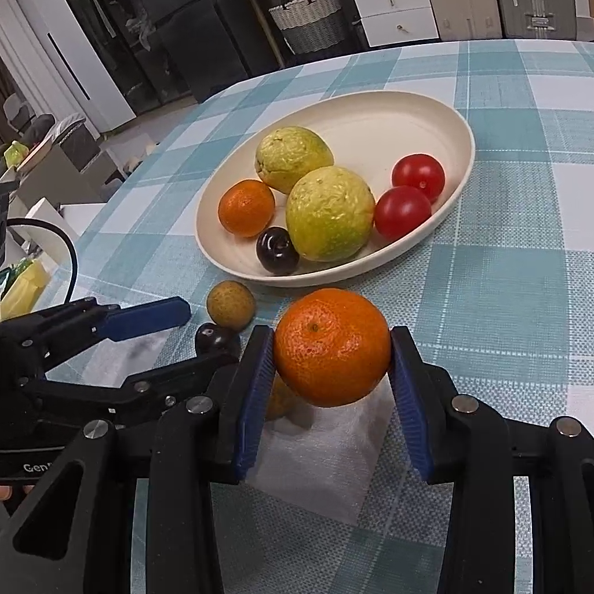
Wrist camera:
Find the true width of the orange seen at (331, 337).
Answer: around 3.8 centimeters
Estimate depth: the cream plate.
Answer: around 27.5 centimeters
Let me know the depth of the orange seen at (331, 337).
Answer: around 10.5 centimeters
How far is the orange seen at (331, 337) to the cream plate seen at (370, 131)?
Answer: around 21.3 centimeters
